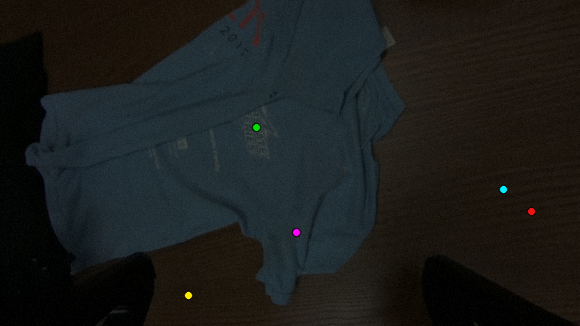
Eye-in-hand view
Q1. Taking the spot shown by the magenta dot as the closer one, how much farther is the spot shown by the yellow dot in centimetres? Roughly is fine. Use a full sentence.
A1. Seen from the camera, the spot shown by the yellow dot lies further off than the spot shown by the magenta dot by about 7 centimeters.

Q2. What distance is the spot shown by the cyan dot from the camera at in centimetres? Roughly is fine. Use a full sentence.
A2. The camera sees the spot shown by the cyan dot at a depth of 34 centimeters.

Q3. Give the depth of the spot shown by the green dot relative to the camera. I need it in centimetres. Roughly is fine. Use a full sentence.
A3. Looking through the camera, the spot shown by the green dot is about 43 centimeters away.

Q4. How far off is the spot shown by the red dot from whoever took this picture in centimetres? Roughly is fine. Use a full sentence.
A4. The scene depth at the spot shown by the red dot is 33 centimeters.

